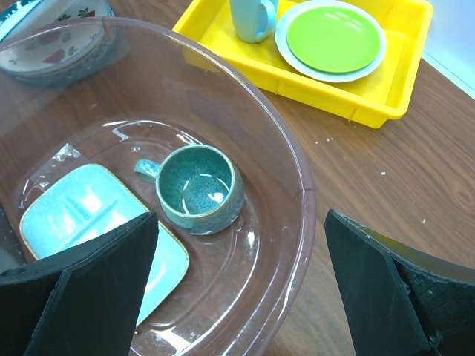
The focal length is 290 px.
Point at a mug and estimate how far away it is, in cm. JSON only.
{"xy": [198, 183], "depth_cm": 40.0}
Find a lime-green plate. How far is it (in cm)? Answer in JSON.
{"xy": [334, 38], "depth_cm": 48.1}
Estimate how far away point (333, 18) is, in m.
0.497
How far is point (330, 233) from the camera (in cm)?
14.1
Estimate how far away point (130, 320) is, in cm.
11.4
